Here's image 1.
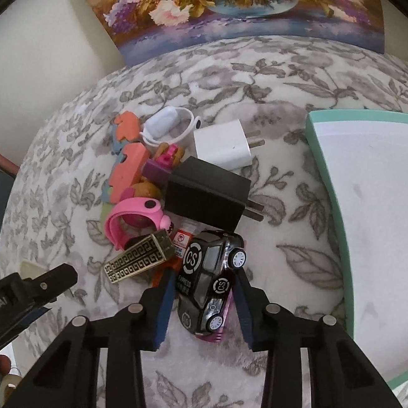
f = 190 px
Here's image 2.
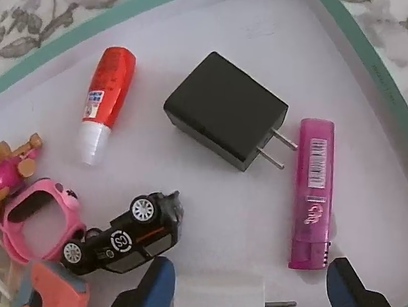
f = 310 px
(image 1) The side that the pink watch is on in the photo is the left.
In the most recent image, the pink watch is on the left.
